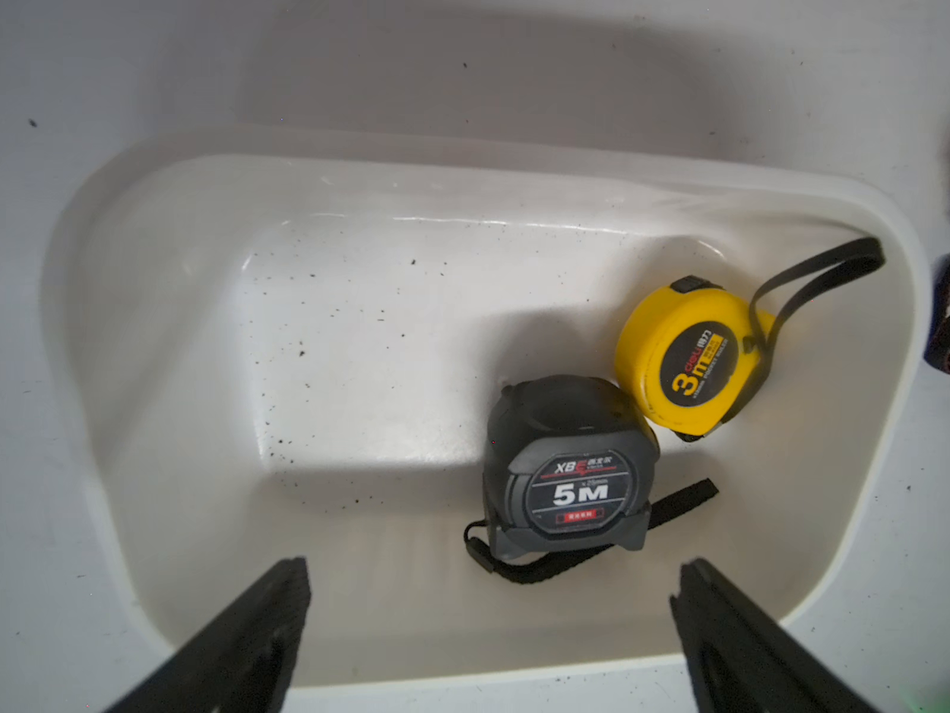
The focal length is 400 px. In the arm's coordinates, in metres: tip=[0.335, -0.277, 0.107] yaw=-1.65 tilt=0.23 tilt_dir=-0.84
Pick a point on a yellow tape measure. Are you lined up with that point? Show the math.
Yellow tape measure: at (692, 352)
Where the gripper would land: (461, 403)
Gap right in the image ~ 0.090 m
Gap up in the image ~ 0.027 m
Image right, in the arm's axes = (cos(yaw), sin(yaw)) = (cos(-1.65), sin(-1.65)) = (-0.079, -0.997)
Image up, in the arm's axes = (-sin(yaw), cos(yaw)) = (0.997, -0.079)
Move = gap right * image right + gap up * image up = 0.090 * (-0.079, -0.997) + 0.027 * (0.997, -0.079) = (0.020, -0.092) m
Goal = tip + move = (0.335, -0.277) + (0.020, -0.092) = (0.355, -0.369) m
Distance to move = sqrt(0.020**2 + (-0.092)**2) = 0.094 m
Lined up (within 0.02 m)? 0.094 >= 0.02, so no
